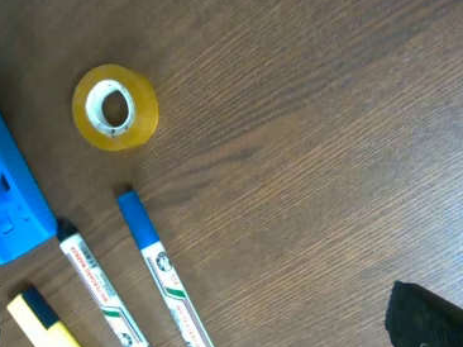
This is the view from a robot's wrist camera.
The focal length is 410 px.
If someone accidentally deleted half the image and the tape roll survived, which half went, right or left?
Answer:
right
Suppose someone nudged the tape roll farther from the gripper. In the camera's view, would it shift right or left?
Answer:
left
